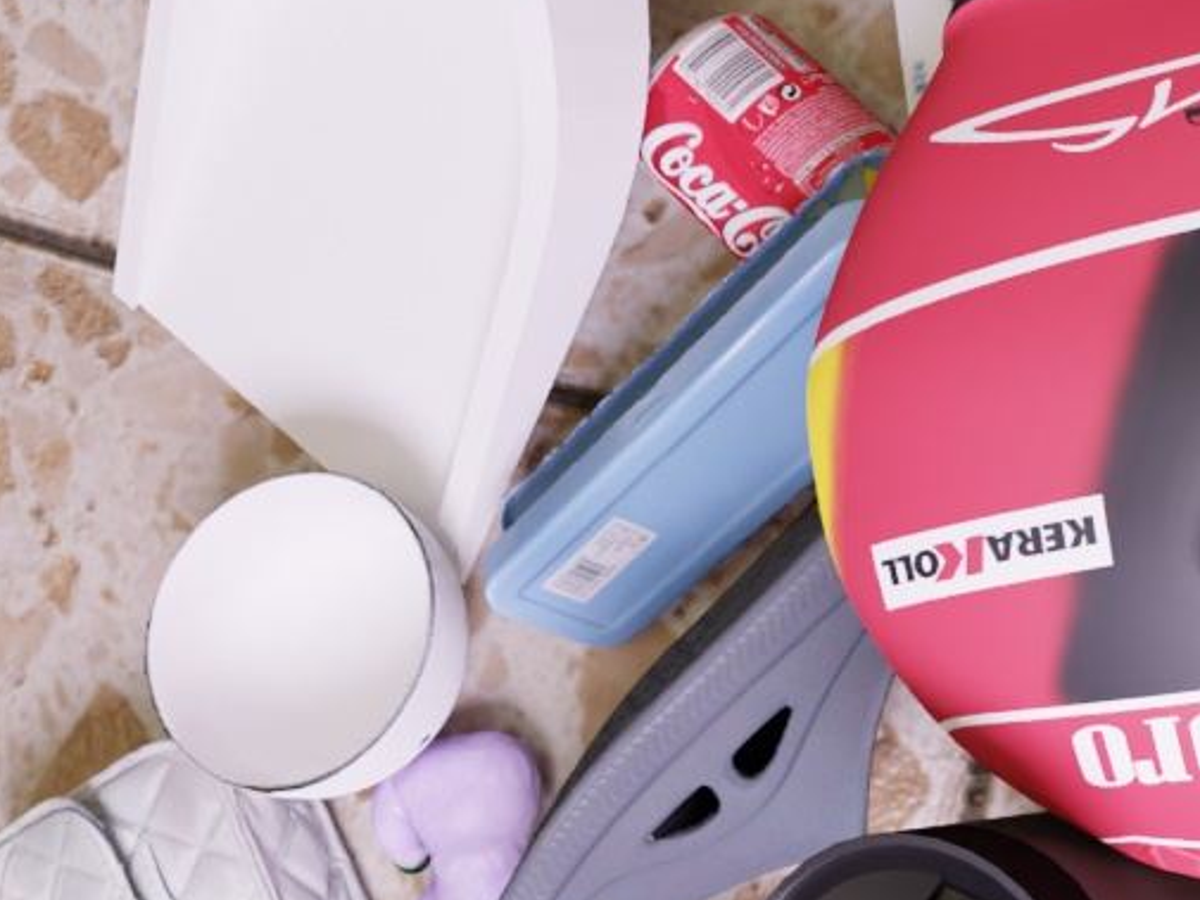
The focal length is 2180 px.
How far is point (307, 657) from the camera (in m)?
0.736
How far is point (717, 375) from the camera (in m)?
0.673
